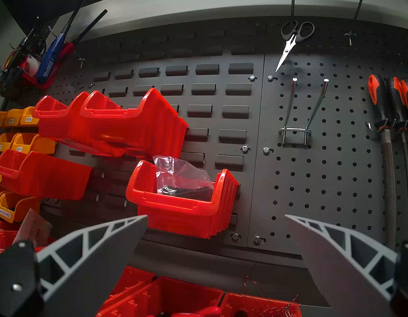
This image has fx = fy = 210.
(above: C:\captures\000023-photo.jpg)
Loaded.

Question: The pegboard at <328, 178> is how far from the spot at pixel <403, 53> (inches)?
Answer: About 13.3 in.

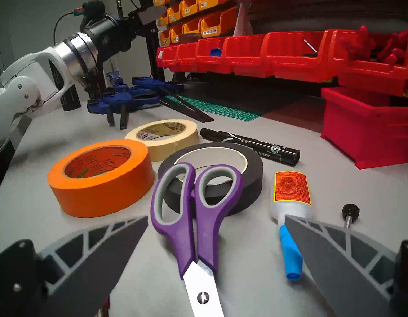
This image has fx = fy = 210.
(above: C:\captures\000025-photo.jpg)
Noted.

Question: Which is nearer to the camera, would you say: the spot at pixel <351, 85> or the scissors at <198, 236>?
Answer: The scissors at <198, 236>.

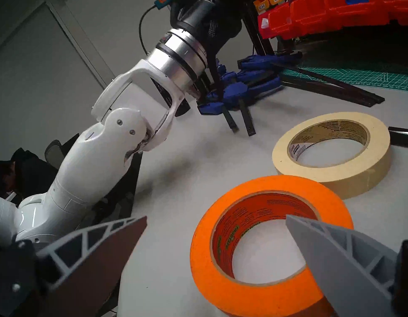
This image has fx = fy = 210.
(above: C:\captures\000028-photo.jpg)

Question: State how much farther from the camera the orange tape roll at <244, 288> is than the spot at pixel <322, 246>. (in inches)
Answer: About 1.4 in.

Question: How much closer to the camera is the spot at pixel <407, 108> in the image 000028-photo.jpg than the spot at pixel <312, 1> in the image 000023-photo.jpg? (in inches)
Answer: 14.4 in.

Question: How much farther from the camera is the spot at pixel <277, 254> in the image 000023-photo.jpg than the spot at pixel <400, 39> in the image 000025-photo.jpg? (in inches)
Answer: 5.1 in.

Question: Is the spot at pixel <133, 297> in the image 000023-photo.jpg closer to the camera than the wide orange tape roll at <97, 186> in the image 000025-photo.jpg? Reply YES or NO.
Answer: NO.

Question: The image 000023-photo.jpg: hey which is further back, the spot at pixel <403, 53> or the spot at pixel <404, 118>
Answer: The spot at pixel <403, 53>.

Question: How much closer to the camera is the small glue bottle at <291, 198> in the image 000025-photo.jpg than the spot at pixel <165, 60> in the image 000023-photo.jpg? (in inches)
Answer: 12.5 in.

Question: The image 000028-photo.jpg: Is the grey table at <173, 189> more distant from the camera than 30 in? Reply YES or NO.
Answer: NO.

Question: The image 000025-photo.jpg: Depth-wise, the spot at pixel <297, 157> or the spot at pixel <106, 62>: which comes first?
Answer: The spot at pixel <297, 157>.

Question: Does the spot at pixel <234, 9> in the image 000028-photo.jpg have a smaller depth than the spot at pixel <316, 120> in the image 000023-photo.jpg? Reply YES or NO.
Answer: YES.

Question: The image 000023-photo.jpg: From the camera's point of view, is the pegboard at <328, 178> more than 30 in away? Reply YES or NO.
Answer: NO.

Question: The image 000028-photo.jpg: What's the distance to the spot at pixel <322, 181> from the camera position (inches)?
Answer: About 6.2 in.

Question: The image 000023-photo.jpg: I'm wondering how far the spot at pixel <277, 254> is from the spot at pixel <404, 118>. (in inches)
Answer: About 12.1 in.

